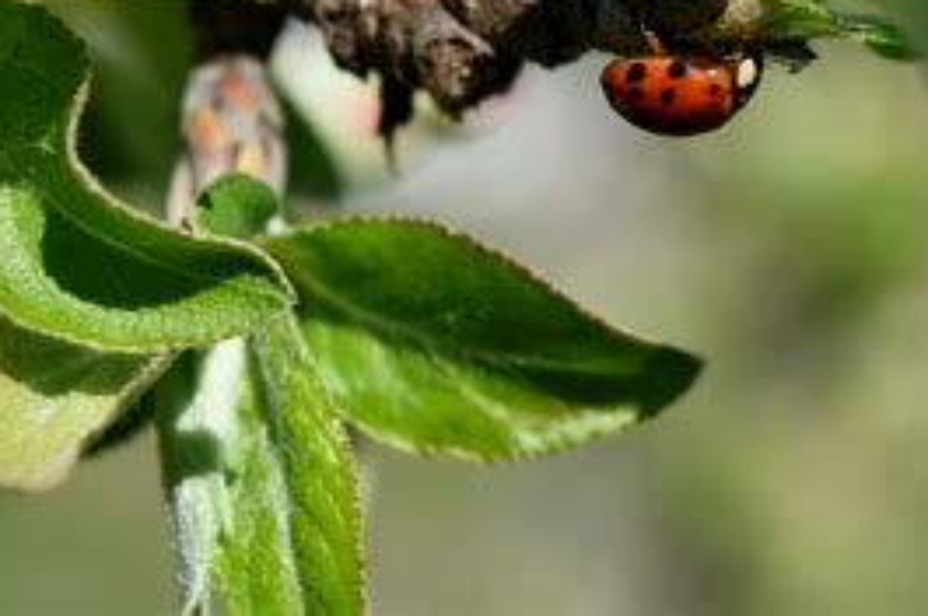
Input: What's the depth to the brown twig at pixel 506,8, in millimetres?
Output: About 150 millimetres from the camera.
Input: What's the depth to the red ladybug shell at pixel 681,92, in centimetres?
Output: 14.0 centimetres, roughly.
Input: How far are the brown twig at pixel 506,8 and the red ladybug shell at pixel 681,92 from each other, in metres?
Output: Estimated: 0.014 metres.
